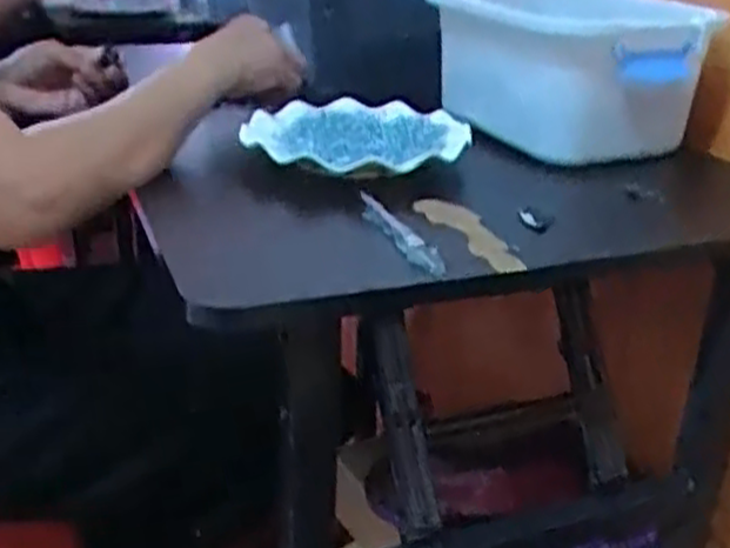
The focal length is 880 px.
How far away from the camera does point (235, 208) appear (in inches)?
27.16

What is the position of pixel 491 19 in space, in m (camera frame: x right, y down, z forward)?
(0.118, -0.237, 0.819)

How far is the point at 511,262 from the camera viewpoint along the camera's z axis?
1.808 ft

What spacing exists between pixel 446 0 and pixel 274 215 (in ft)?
1.08

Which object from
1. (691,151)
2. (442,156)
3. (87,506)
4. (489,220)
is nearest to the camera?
(489,220)

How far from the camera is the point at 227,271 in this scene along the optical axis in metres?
0.76

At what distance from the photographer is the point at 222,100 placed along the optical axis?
3.110 feet

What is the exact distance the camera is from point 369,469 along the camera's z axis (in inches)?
35.67

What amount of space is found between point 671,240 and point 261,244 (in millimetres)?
322

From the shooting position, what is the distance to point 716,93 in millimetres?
768

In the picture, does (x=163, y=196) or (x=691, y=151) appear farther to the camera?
(x=691, y=151)

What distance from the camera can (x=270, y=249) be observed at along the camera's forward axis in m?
0.74

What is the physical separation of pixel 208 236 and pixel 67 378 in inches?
6.83

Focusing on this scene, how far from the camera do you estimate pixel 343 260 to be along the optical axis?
2.474 ft

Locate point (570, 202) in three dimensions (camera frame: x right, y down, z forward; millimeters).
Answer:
(156, -54, 668)

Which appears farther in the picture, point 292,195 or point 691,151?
point 691,151

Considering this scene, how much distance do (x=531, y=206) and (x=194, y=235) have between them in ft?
0.87

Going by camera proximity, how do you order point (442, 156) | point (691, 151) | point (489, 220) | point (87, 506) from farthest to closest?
point (87, 506), point (691, 151), point (442, 156), point (489, 220)

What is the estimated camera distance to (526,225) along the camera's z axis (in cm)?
61.1

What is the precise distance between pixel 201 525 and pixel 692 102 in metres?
0.66

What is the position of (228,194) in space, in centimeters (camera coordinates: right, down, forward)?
(-10.6, -6.2, 68.7)

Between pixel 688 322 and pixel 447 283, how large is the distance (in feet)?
0.74
